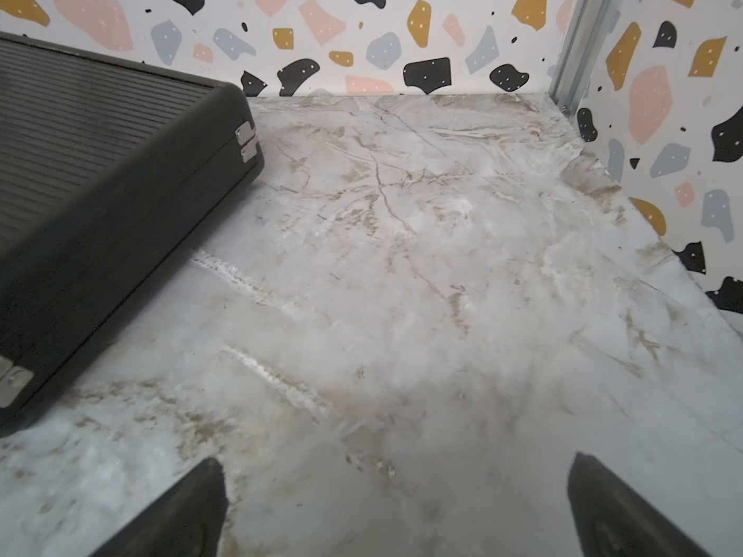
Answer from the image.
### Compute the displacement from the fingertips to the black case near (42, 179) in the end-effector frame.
Left 17.2 cm, then up 5.0 cm, then forward 10.5 cm

